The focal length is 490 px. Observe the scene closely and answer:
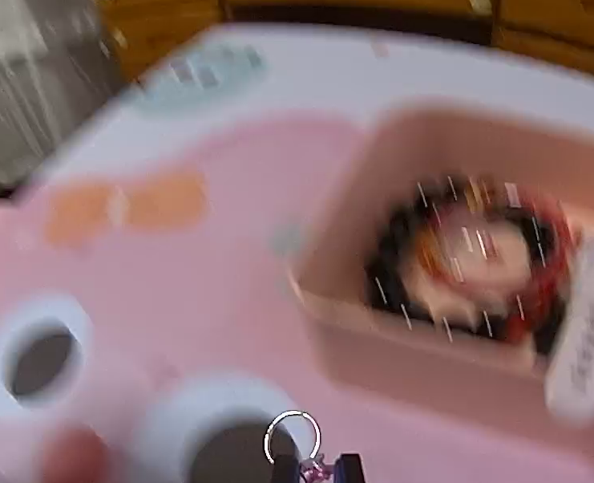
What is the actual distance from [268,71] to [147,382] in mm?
262

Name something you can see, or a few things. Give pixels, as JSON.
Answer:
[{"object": "silver ring", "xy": [292, 442]}]

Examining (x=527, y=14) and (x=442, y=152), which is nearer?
(x=442, y=152)

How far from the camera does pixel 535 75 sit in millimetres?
325

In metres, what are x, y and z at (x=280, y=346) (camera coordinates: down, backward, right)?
(0.041, -0.189, -0.006)

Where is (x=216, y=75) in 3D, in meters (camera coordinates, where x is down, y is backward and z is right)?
(-0.133, -0.372, -0.063)

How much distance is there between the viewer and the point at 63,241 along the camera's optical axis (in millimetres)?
259

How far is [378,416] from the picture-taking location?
0.162 m

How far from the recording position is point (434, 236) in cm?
20.8

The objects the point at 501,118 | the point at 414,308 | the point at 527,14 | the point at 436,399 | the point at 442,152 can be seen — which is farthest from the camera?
the point at 527,14

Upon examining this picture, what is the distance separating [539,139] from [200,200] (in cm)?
17.3

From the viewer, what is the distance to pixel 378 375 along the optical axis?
154 mm

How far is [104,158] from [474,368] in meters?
0.274

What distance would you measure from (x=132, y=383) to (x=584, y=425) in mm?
169

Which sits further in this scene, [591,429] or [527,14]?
[527,14]

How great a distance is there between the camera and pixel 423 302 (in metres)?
0.188

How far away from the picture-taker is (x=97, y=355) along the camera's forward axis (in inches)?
7.86

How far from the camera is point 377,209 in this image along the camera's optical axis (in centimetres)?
20.7
